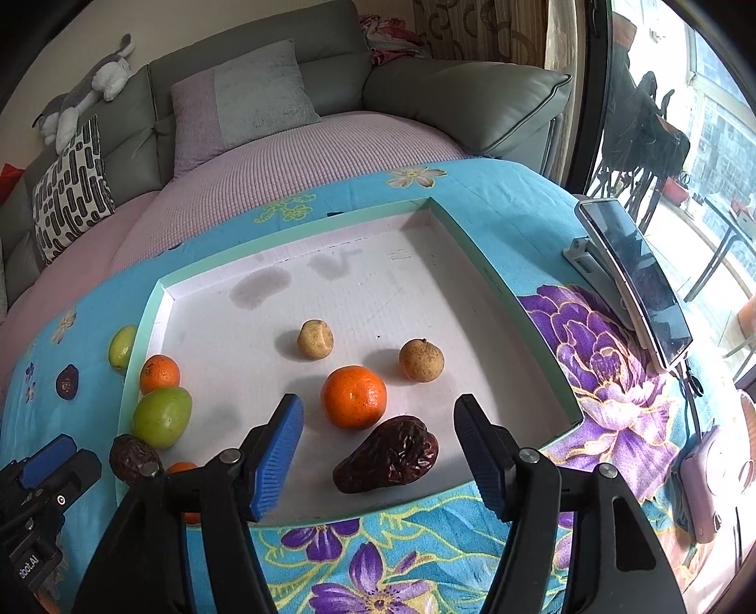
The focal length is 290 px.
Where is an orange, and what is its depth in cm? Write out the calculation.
Position in the image: (353, 396)
Edges: (320, 397), (387, 397)
Size in pixels = 387 − 320 = 67 px
Physical size ≈ 3.5 cm
Depth = focal length × physical size ÷ size in pixels = 290 × 3.5 ÷ 67 = 15.1 cm
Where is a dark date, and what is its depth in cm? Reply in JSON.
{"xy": [388, 454], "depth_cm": 12.6}
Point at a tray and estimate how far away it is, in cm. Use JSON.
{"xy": [283, 302], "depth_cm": 23.0}
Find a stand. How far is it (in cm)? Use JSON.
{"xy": [600, 277], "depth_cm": 20.9}
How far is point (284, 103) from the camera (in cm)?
53.6
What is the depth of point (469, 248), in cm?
21.4
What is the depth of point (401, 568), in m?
0.111
